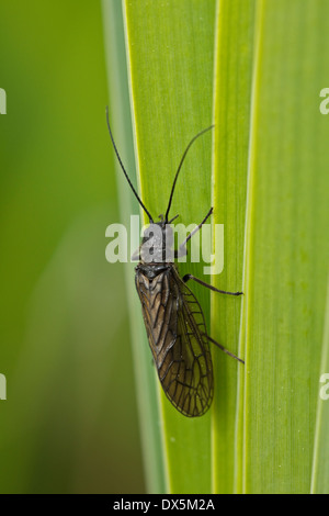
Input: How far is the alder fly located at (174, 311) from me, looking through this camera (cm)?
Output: 5.3 centimetres.
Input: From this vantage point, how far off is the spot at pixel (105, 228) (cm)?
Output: 6.7 centimetres.
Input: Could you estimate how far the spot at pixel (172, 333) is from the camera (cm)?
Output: 5.3 centimetres.
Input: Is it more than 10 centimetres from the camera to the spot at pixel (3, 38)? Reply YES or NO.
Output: NO.
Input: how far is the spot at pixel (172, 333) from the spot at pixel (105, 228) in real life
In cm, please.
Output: 1.8 centimetres.
